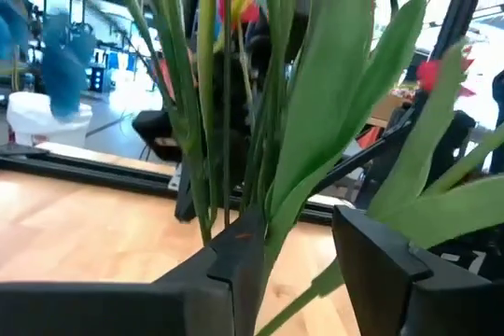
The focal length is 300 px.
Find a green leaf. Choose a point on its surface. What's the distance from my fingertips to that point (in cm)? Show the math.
Where the fingertips would meet: pixel (297, 223), depth ~ 11.0 cm
Green leaf: pixel (497, 199), depth ~ 8.9 cm
Forward = object depth - fingertip depth = 8.9 - 11.0 = -2.1 cm
Right of the fingertips ~ 5.8 cm
Down from the fingertips ~ -1.1 cm
Distance = sqrt(forward**2 + right**2 + down**2) = sqrt((-2.1)**2 + 5.8**2 + (-1.1)**2) = 6.3 cm
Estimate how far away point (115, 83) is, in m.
4.560
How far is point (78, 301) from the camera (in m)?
0.034
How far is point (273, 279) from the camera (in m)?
0.407
